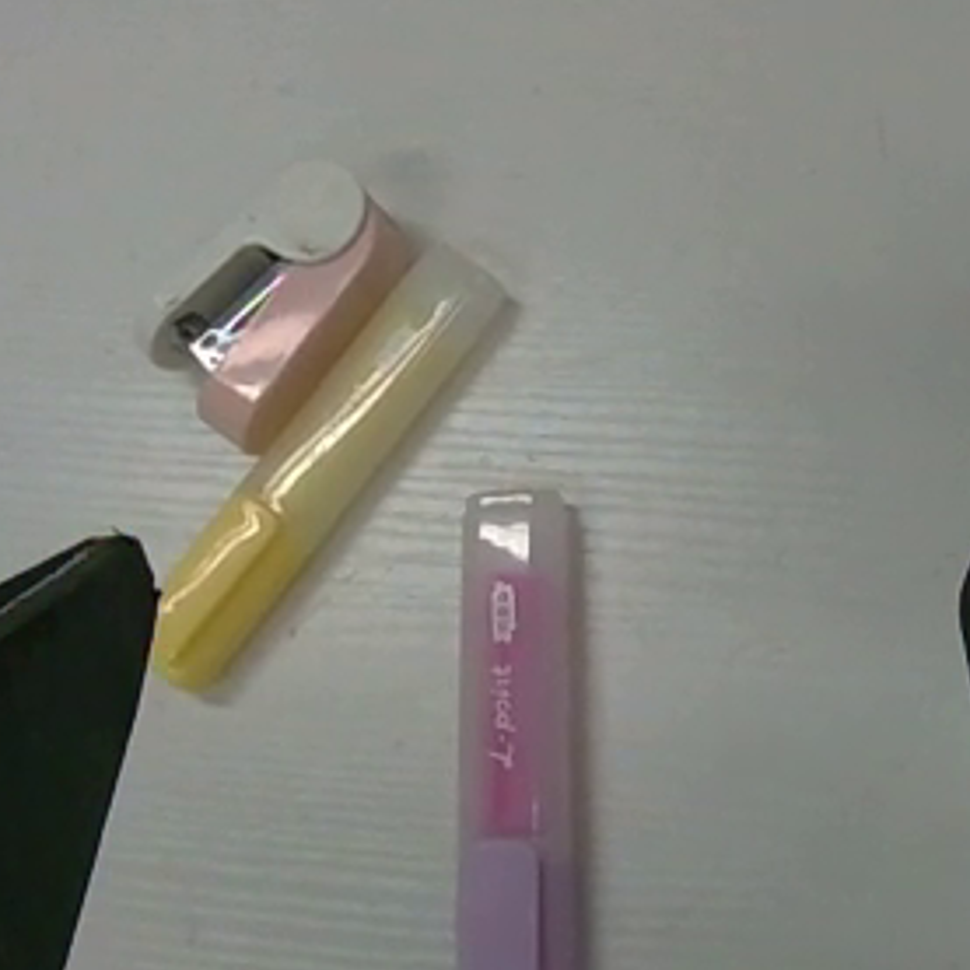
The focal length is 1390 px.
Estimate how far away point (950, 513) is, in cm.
28.6
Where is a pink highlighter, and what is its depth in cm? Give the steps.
Pixel: (516, 611)
Edge pixels: (460, 786), (572, 786)
Size in the image = 572 - 460 = 112 px
Real size: about 2.3 cm
Distance from the camera = focal length * real size / size in the image = 1390 * 2.3 / 112 = 28.5 cm
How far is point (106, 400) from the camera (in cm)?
34.4
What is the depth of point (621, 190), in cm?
32.7
